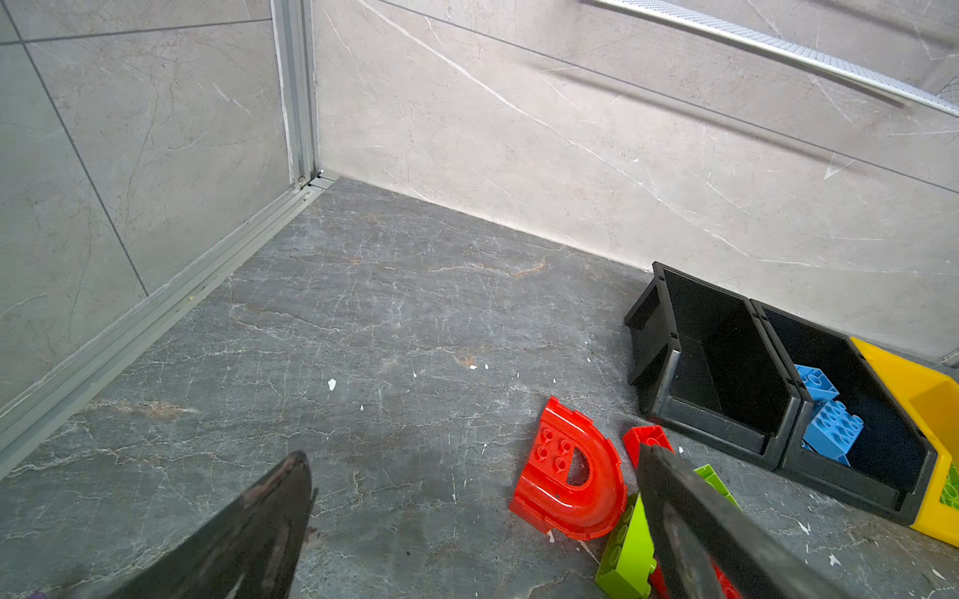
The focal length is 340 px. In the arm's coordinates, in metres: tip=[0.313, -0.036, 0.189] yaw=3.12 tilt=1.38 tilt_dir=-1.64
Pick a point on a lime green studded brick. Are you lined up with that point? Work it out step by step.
Lime green studded brick: at (627, 564)
Going straight down, the gripper lands: below the image
Error right in the image ≈ 0.136 m
Error up in the image ≈ 0.022 m
Image right, in the arm's axes = (cos(yaw), sin(yaw)) = (cos(3.12), sin(3.12)) = (-1.000, 0.022)
Image up, in the arm's axes = (-sin(yaw), cos(yaw)) = (-0.022, -1.000)
Move = error right * image right + error up * image up = 0.136 * (-1.000, 0.022) + 0.022 * (-0.022, -1.000) = (-0.136, -0.019) m
Goal = tip + move = (0.313, -0.036) + (-0.136, -0.019) = (0.177, -0.055) m
Distance to move = sqrt((-0.136)^2 + (-0.019)^2) = 0.137 m
Lined up (within 0.02 m)? 0.137 >= 0.02, so no
